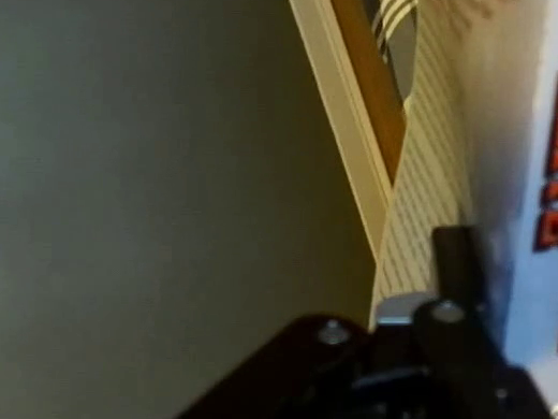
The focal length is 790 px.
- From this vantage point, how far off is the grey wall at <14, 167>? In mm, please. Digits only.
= 1746
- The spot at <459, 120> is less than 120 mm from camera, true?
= no
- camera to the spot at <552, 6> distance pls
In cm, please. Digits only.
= 11
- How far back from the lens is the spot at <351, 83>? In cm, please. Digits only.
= 206
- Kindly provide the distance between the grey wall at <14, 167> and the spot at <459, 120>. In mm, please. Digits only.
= 1688
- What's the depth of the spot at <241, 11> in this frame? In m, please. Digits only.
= 2.00
